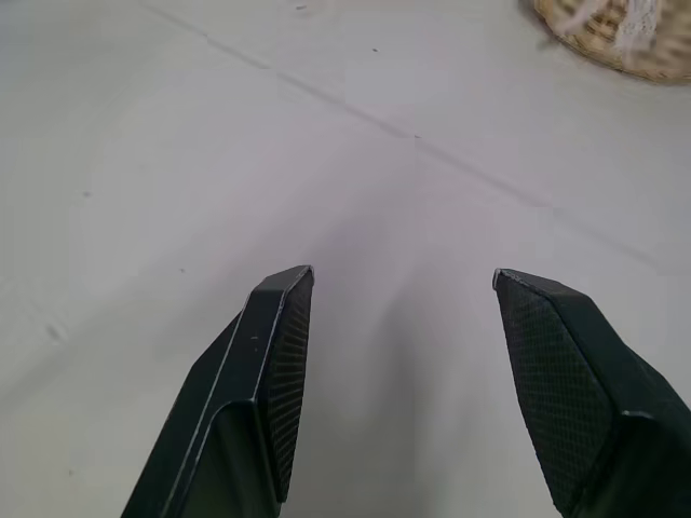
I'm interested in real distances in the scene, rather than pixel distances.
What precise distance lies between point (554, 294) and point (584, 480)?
0.03 metres

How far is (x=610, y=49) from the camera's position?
10.97 inches

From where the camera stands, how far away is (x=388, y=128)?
22.2 cm

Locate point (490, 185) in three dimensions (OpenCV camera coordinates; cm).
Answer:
(7.4, -3.6, 20.9)

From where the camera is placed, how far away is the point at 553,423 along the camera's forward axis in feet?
0.23

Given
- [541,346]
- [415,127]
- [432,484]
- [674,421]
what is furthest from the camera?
[415,127]

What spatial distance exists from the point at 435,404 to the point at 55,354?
124mm

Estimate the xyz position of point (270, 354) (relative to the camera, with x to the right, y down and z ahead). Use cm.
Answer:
(-1.1, 1.5, 6.6)

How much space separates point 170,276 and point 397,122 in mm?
140

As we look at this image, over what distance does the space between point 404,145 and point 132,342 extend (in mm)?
153

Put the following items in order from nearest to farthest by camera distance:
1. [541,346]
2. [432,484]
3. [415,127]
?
[541,346] → [432,484] → [415,127]

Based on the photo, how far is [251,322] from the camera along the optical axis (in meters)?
0.07

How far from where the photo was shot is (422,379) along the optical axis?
0.464 ft

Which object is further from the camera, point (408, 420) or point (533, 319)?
point (408, 420)

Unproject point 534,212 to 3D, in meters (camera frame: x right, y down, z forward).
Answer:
(0.093, -0.022, 0.203)

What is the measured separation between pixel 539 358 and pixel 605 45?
0.961ft

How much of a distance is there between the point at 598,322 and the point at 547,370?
0.039ft

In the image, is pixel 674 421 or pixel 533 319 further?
pixel 533 319

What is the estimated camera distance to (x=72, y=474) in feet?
0.39

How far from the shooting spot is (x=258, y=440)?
0.06 m

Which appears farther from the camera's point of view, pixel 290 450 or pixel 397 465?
pixel 397 465

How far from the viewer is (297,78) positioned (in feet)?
0.77

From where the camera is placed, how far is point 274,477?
0.07 metres
